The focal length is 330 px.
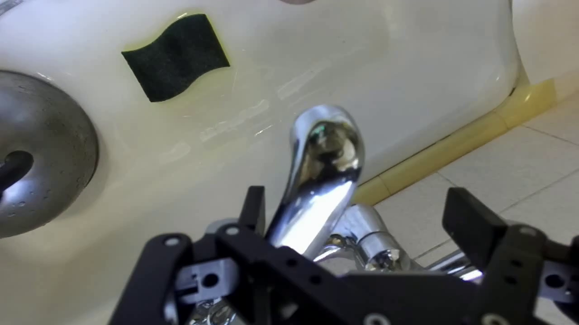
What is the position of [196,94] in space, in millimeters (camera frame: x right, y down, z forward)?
(-133, -97, 464)

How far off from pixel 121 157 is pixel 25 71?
15.0cm

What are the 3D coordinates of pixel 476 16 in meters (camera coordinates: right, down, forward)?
(0.203, -0.163, 0.365)

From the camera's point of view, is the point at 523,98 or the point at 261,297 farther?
the point at 523,98

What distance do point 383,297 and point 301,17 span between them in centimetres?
43.7

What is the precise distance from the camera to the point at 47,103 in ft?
1.278

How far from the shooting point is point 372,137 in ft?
1.366

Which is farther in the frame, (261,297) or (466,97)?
(466,97)

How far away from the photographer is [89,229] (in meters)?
0.504

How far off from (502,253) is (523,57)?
0.323m

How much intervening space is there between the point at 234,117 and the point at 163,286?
416mm

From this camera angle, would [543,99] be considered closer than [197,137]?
Yes

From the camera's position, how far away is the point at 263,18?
444 millimetres

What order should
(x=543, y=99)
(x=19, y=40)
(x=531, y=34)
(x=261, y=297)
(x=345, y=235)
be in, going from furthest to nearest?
1. (x=19, y=40)
2. (x=543, y=99)
3. (x=531, y=34)
4. (x=345, y=235)
5. (x=261, y=297)

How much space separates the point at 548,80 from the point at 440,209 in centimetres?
19.4

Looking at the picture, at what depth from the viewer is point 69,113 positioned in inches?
16.31

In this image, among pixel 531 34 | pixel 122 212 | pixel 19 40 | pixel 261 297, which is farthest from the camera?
pixel 122 212

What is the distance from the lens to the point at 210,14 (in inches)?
16.83

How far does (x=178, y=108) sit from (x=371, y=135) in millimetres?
266

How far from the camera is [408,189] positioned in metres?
0.376

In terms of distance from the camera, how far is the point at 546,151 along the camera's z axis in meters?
0.326

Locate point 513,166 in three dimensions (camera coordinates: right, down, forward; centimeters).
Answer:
(22.1, 0.2, 33.1)

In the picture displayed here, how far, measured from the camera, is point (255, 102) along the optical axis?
0.485 meters
